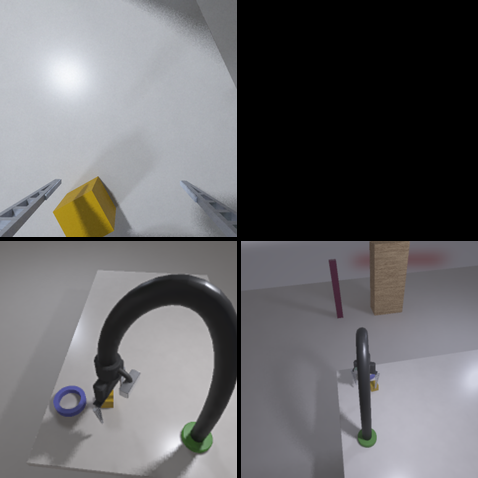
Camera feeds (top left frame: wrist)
Question: checking depth order, pixel (18, 82) or the cube seen at (87, 211) nearer the camera? Answer in a sentence.
Answer: The cube seen at (87, 211) is closer to the camera.

Question: Estimate the camera's range to pixel (25, 186). Tell me briefly.
Answer: Estimated at 22.2 centimetres.

Question: Tell me the distance between the camera and pixel (204, 1). Tell me briefly.
Answer: About 86.5 centimetres.

Question: Give me the range from the camera to pixel (32, 89). Tell me briefly.
Answer: About 22.3 centimetres from the camera.

Question: I want to know how far pixel (111, 103) is from the camera. Tell me briefly.
Answer: Maybe 22.0 centimetres.

